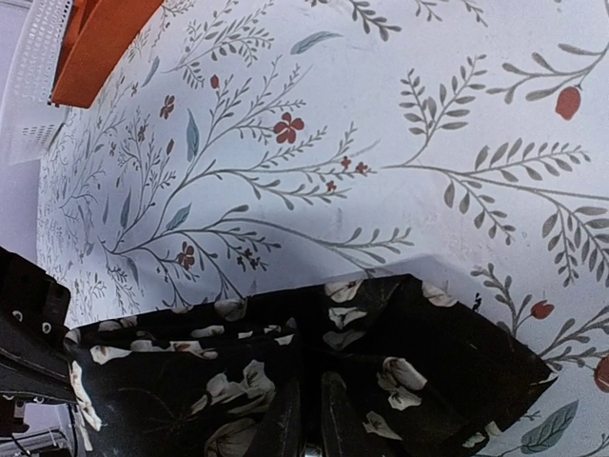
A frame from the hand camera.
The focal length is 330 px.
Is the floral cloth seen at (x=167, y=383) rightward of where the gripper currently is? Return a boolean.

False

